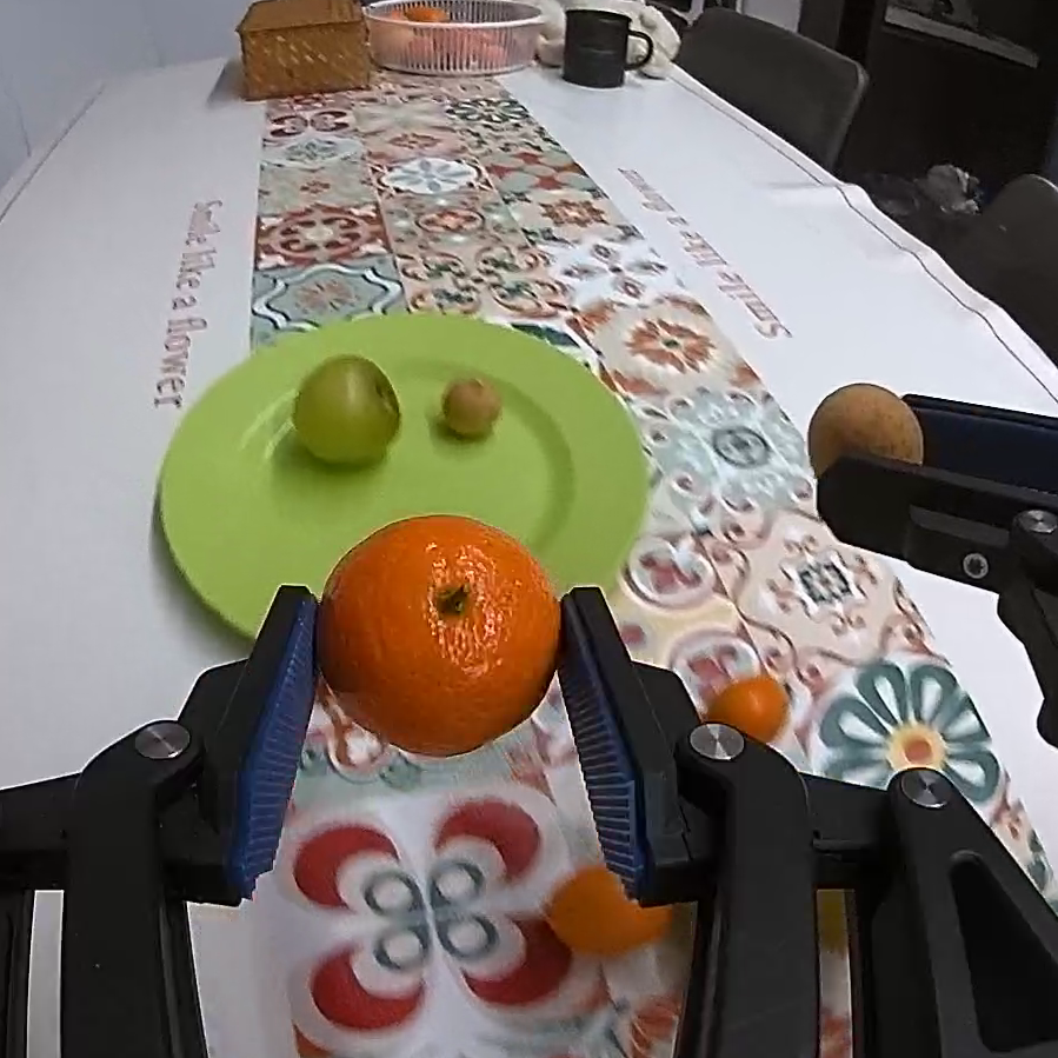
Ranking the green apple at (344, 416) and the white basket by distance from the camera, which comes out farther?

white basket

Can you estimate how wide the green apple at (344, 416) actually is (cm)? Just the number.

4.8

the depth at the small brown fruit at (860, 416) (cm)? Just the number.

12.9

